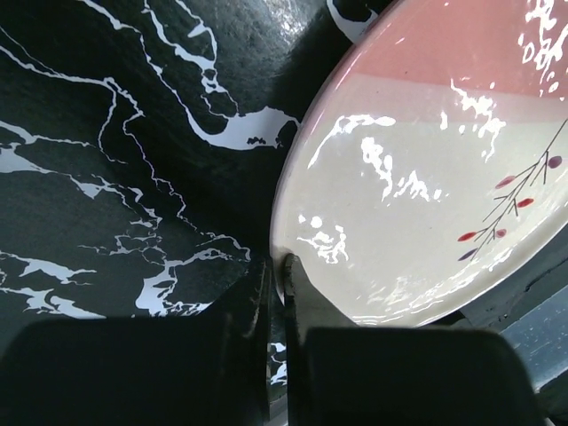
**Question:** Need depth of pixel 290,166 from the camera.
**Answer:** approximately 4.8 inches

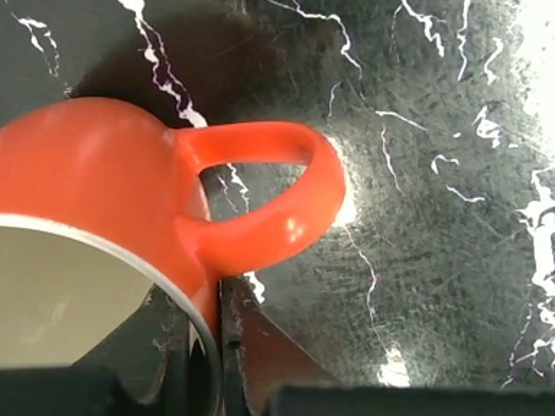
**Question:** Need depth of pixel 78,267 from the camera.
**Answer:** approximately 6.5 inches

